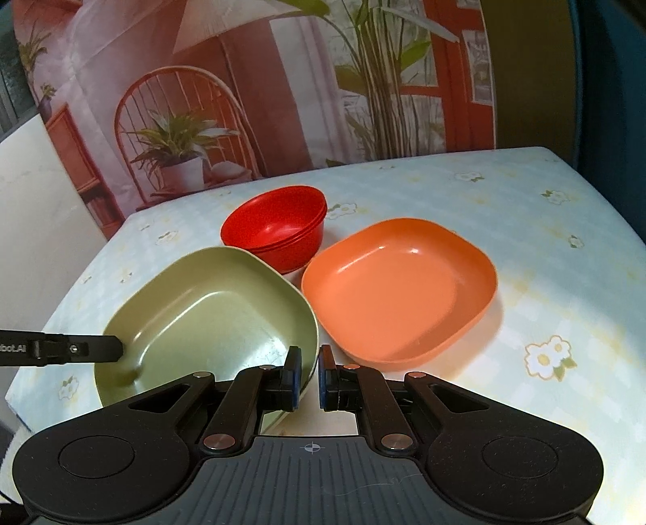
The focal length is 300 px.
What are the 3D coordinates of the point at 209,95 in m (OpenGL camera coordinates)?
(-0.215, 0.406, -0.542)

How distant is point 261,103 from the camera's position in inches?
21.39

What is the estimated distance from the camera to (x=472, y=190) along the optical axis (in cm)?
35.8

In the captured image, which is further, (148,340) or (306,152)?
(306,152)

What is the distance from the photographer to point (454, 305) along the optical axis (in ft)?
0.765

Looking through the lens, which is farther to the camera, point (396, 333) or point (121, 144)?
point (121, 144)

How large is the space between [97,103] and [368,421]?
3.089 ft

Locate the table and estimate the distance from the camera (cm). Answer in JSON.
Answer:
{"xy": [545, 242], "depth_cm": 25.2}

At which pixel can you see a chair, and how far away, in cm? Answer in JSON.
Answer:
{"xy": [180, 167], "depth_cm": 69.0}

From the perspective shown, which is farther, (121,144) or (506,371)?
(121,144)

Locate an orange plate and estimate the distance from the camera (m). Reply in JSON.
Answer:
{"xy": [400, 291], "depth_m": 0.260}

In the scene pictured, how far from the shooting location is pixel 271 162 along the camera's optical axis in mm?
646

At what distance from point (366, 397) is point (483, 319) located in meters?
0.188

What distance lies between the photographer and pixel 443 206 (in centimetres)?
34.5

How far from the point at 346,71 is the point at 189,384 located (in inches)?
22.83

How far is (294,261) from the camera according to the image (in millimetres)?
307

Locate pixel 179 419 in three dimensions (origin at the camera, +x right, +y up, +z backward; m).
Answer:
(-0.030, -0.032, -0.062)

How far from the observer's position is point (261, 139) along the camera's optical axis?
0.607 metres

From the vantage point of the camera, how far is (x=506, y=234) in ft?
0.914

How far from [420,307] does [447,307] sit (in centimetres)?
2.3
